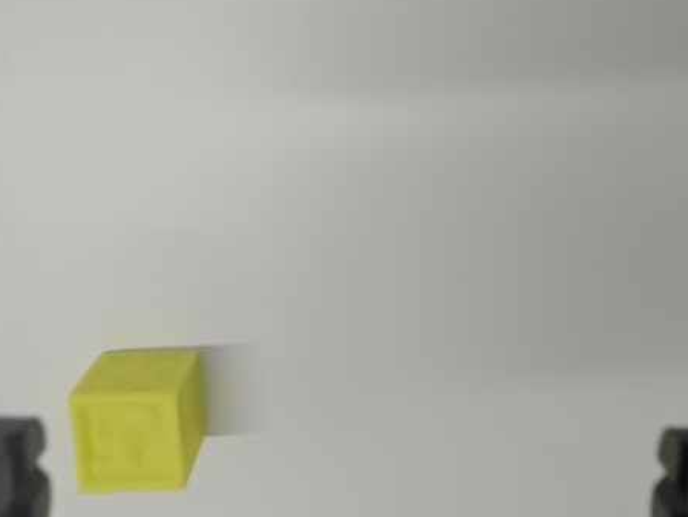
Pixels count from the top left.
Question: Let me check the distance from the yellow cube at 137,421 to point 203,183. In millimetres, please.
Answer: Approx. 126 mm

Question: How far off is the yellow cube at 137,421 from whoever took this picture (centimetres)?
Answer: Approx. 39.6 cm

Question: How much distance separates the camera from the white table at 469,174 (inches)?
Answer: Approx. 16.1 in

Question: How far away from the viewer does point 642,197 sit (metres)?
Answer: Approx. 0.411 m

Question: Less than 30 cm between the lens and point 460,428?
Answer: No

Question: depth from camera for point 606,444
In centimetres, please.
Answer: Approx. 44.7 cm

